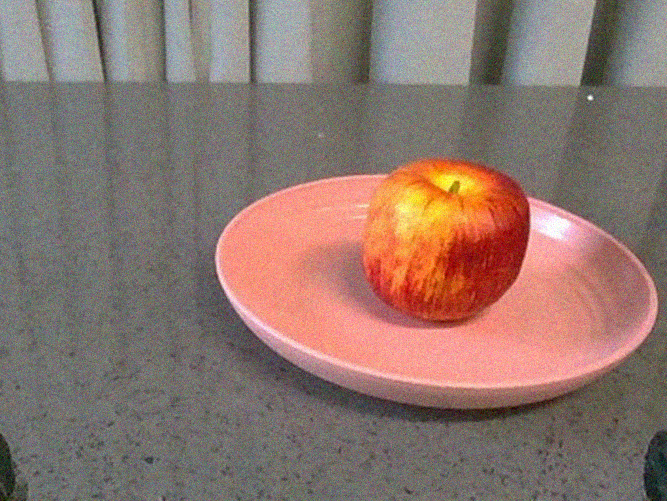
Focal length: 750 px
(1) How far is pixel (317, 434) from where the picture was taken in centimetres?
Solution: 27.3 cm
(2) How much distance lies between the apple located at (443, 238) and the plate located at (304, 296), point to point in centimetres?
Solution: 7.7 cm
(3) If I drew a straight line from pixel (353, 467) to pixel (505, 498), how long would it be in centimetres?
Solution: 5.1 cm
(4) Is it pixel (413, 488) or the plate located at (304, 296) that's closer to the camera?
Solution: pixel (413, 488)
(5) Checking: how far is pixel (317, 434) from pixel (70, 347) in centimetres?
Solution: 11.7 cm
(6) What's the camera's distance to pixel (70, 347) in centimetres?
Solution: 31.2 cm
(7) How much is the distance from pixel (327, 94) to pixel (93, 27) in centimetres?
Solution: 22.5 cm
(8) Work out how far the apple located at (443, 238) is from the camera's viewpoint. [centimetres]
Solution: 31.0 cm
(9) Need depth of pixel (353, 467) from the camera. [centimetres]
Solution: 25.9 cm
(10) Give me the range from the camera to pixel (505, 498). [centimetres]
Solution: 25.2 cm
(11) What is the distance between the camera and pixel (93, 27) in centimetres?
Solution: 68.4 cm
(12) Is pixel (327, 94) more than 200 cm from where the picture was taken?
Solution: no
